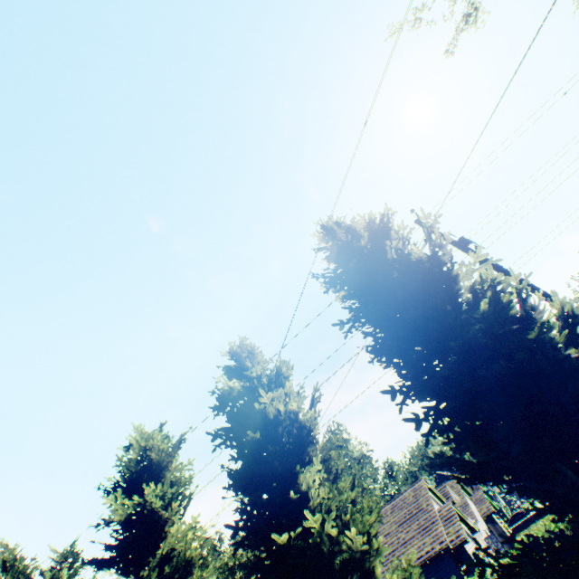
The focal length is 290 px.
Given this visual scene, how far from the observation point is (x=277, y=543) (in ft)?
18.6

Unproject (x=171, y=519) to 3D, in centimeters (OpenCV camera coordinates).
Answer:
(-394, 768, 966)

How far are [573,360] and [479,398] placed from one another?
1.43 meters

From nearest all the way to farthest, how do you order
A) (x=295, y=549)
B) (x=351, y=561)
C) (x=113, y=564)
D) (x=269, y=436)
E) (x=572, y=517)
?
(x=572, y=517) < (x=351, y=561) < (x=295, y=549) < (x=269, y=436) < (x=113, y=564)

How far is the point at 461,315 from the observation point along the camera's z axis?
22.4 ft

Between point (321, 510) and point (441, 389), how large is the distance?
12.6ft

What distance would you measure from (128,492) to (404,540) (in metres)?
22.8

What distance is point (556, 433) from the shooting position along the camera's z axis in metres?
4.80

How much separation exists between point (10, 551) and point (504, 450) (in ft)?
72.3

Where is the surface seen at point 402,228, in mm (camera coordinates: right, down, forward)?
(3122, -1692, 8023)

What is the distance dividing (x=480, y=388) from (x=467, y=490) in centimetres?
4444

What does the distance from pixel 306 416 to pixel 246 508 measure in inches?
109

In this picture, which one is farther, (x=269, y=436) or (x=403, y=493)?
(x=403, y=493)

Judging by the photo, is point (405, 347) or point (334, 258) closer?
point (405, 347)

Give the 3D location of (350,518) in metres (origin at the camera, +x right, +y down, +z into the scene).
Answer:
(1.35, 5.08, 6.41)

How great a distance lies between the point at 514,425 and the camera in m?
4.61

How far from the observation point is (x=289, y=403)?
8312 mm

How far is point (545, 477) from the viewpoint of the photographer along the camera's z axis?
4.86m

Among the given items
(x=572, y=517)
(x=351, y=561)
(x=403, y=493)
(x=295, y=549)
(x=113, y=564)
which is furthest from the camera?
(x=403, y=493)

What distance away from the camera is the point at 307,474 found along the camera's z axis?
6961 millimetres

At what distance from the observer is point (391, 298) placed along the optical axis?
6914mm

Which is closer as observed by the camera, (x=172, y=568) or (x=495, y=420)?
(x=495, y=420)

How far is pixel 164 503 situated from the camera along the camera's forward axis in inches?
369
